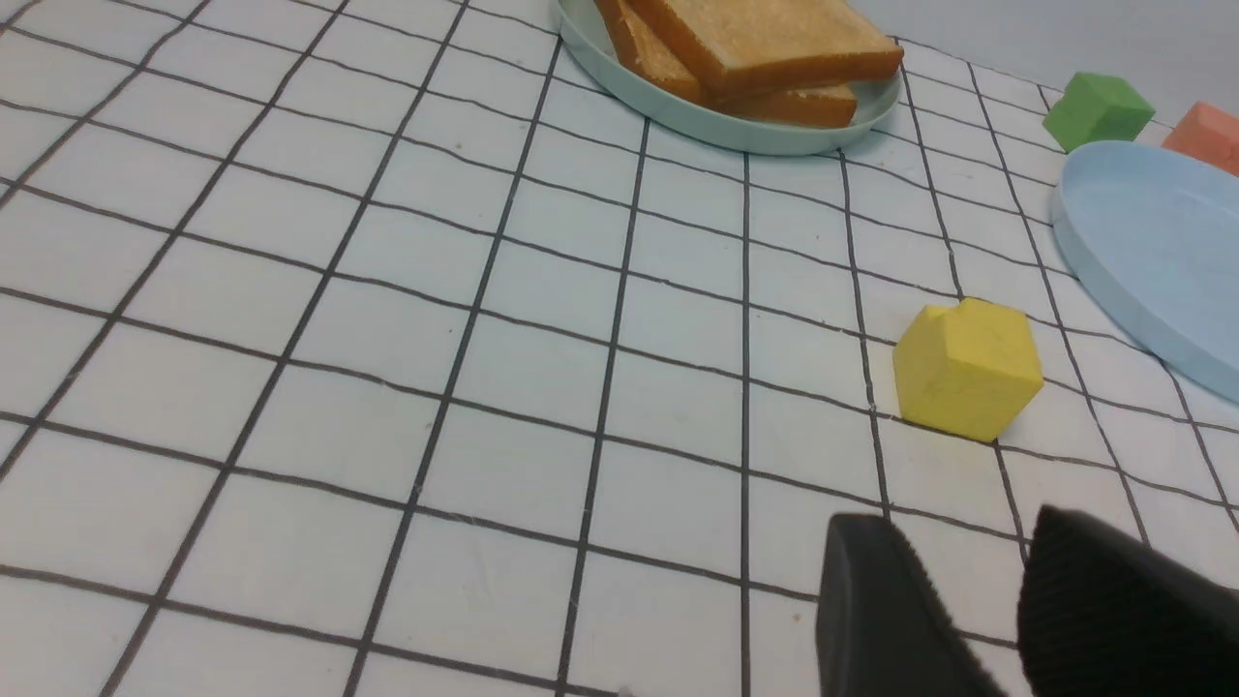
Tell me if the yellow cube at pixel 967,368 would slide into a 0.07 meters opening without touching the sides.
yes
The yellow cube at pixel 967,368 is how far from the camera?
That's 29.6 centimeters.
